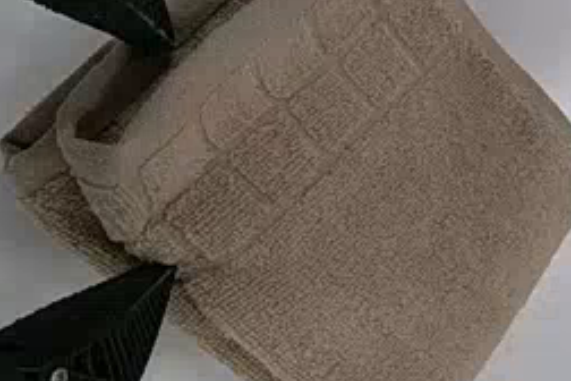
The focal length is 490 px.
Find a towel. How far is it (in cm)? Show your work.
Pixel: (331, 159)
Endpoints: (175, 321), (492, 39)
Size in pixels = √((492 - 175)² + (321 - 39)²) = 424 px
Real size ≈ 18.2 cm
Depth = focal length × real size / size in pixels = 490 × 18.2 / 424 = 21.0 cm
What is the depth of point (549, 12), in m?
0.304
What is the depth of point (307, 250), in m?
0.190
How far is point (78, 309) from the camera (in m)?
0.142
